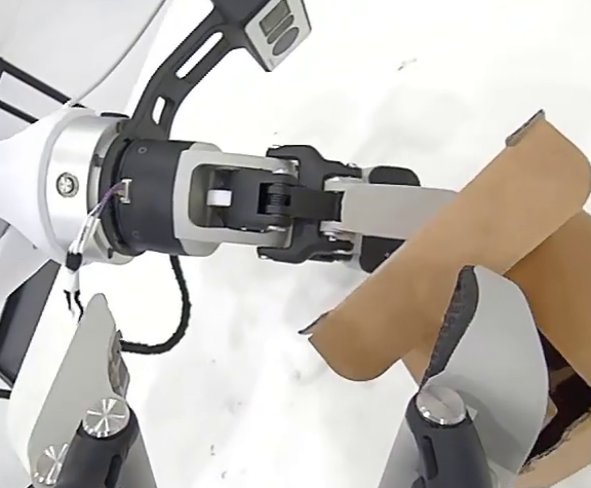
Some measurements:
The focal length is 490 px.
Say which is nearer to the lens: the spot at (58, 74) or the spot at (298, 205).
The spot at (298, 205), by the look of it.

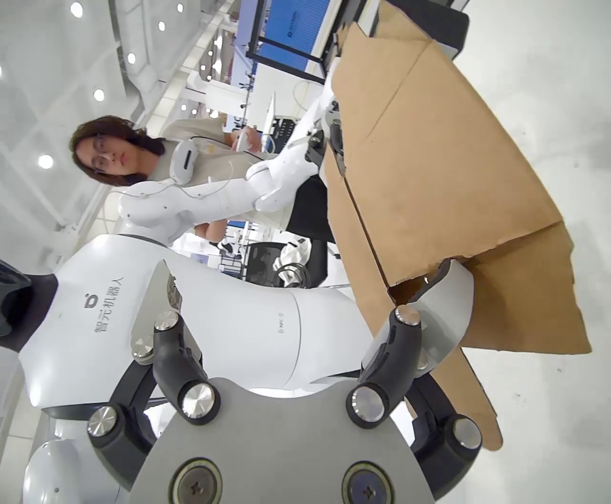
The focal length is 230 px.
Say which is nearer to the lens: the spot at (78, 110) or the spot at (100, 446).
The spot at (100, 446), by the look of it.

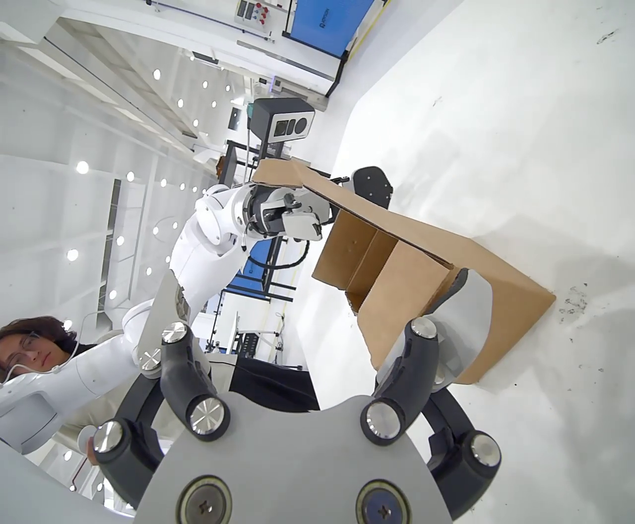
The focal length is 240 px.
Say which is nearer to the lens: the spot at (211, 127) or the spot at (476, 294).
The spot at (476, 294), by the look of it.

